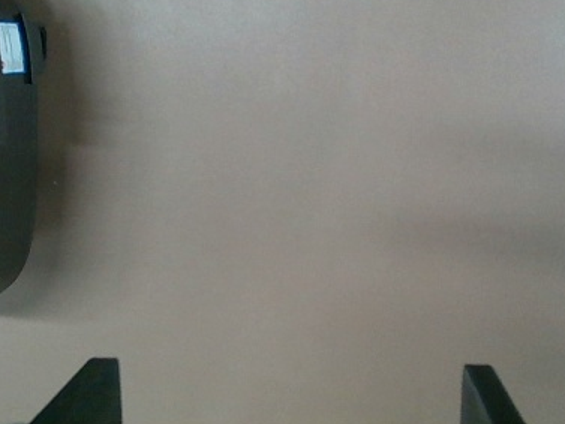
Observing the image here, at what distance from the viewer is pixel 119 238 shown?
0.659m

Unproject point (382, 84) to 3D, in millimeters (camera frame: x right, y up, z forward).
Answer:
(102, 130, 578)

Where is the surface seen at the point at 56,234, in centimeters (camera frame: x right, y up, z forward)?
(-25.0, -2.4, 66.7)

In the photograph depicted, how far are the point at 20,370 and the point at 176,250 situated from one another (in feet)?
0.813

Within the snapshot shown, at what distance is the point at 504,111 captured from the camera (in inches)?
22.47

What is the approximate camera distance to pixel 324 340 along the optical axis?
0.662 meters

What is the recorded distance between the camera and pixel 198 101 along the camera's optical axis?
607mm

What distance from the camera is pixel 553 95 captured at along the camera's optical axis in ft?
1.838

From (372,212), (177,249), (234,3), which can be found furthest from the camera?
(177,249)

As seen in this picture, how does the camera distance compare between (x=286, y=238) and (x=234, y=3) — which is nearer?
(x=234, y=3)

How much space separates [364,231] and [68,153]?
330 millimetres

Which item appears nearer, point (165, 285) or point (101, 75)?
point (101, 75)

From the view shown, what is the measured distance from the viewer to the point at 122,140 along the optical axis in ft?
2.061

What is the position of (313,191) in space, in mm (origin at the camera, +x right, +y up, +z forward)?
(34, 23, 616)

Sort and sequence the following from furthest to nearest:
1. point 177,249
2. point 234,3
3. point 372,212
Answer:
point 177,249, point 372,212, point 234,3

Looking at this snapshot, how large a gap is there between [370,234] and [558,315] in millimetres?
225

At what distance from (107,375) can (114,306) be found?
1.816ft

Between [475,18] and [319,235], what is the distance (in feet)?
0.902

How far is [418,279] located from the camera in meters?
0.629

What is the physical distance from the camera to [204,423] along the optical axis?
2.324 ft

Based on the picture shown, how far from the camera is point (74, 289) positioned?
68.2cm

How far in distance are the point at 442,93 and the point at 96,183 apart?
380 mm

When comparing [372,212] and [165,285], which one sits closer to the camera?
[372,212]
